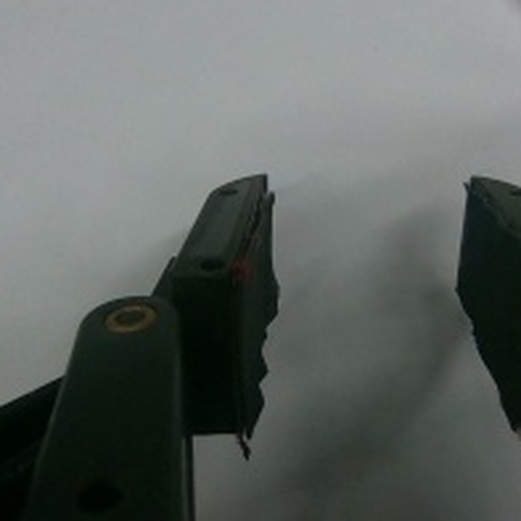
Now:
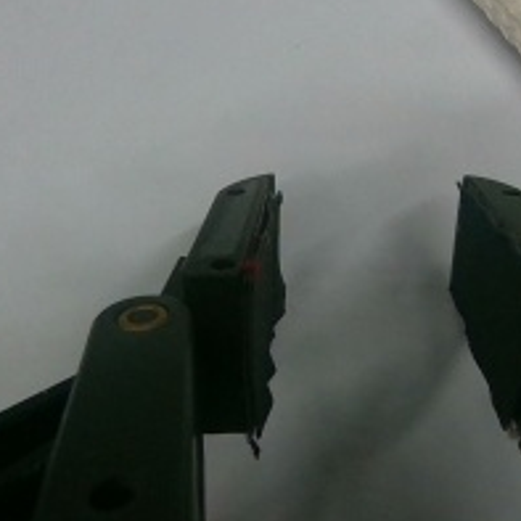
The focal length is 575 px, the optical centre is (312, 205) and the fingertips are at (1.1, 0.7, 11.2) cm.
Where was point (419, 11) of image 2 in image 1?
[498, 21]
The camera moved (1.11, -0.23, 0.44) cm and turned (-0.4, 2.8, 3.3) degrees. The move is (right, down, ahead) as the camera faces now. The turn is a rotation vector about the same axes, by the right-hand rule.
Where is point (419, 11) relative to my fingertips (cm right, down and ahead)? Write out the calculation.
Same point in image 1: (498, 21)
Lens distortion: small
With the camera's turn undone = (498, 21) rotated by (0.4, -2.8, -3.3) degrees = (457, 10)
Parallax in x = 457 - 419 = 38 px
Pixels from centre = 457 - 312 = 145 px
Depth = (focal length · move right - pixels from centre · move ahead) / parallax = (575 · 1.11 - 145 · 0.44) / 38 = (638.25 - 63.8) / 38 = 574.45 / 38 = 15.1 cm
Right of the camera = (x - centre x) · depth / focal length = (419 - 312) · 15.1 / 575 = 2.8 cm
Down from the camera = (y - centre y) · depth / focal length = (11 - 205) · 15.1 / 575 = -5.1 cm
From the fingertips = (right, down, depth) - fingertips = (2.8, -5.1, 15.1) - (1.1, 0.7, 11.2) = (1.7, -5.8, 3.9) cm
Between the fingers? no
